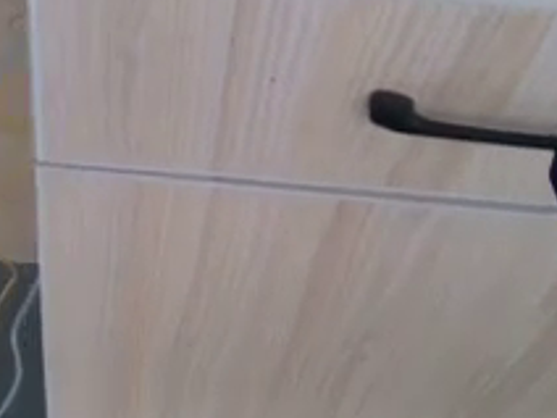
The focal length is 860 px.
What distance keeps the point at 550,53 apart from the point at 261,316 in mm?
258

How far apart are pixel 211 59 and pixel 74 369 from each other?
1.037 ft

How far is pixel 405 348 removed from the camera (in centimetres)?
62.1

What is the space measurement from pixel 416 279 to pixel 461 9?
209 millimetres

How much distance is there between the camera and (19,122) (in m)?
1.098

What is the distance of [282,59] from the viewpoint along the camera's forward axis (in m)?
0.412

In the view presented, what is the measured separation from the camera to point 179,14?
38.8 centimetres

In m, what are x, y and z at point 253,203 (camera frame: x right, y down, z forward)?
(-0.015, -0.003, 0.494)

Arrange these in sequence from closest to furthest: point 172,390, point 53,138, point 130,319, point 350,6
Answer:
point 350,6 < point 53,138 < point 130,319 < point 172,390

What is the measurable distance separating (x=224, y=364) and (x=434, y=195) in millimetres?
222

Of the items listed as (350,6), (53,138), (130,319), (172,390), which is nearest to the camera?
(350,6)

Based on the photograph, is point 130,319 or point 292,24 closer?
point 292,24

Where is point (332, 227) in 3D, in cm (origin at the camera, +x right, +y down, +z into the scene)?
(2.9, 1.0, 51.2)

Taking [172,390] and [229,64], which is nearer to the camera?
[229,64]

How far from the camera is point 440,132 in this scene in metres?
0.430

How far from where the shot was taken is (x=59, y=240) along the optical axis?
1.687 feet

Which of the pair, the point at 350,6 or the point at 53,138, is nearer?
the point at 350,6

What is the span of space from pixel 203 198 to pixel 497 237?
17.5 cm

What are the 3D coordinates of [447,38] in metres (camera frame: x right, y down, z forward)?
(0.076, -0.078, 0.408)

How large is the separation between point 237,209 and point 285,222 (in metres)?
0.030

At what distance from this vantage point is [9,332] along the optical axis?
1.266 meters

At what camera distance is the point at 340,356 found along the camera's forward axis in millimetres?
626

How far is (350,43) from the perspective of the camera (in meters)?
0.406
